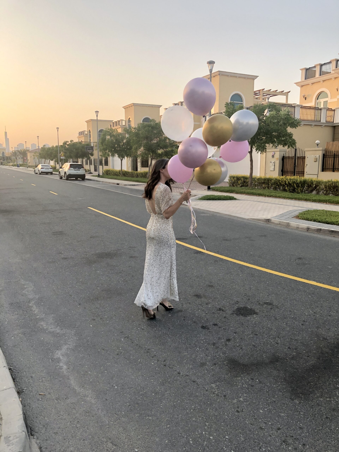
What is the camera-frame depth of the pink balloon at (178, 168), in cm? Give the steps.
Edge pixels: (169, 160), (189, 178)
Real span across the view ≈ 31.4 cm
Span in the image = sqrt((189 - 169)^2 + (178 - 160)^2) = 27 px
Focal length ≈ 350 px
Depth = focal length * real span / span in the image = 350 * 31.4 / 27 = 407.0 cm
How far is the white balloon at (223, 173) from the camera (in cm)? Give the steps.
Edge pixels: (214, 157), (217, 184)
Real span across the view ≈ 36.3 cm
Span in the image = sqrt((217 - 214)^2 + (184 - 157)^2) = 27 px
Depth = focal length * real span / span in the image = 350 * 36.3 / 27 = 470.6 cm
